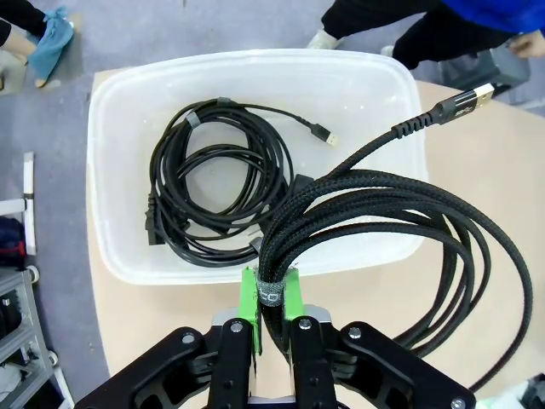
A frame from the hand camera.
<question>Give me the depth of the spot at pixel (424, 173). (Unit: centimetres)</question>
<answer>28 cm</answer>
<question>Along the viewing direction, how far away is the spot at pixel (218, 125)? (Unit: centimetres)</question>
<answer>36 cm</answer>
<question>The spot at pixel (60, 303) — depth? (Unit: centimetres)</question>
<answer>126 cm</answer>
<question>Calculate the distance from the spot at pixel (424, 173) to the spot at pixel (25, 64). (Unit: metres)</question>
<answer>1.85 m</answer>
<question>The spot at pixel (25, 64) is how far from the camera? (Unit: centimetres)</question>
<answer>113 cm</answer>
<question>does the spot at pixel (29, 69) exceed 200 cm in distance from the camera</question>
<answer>no</answer>
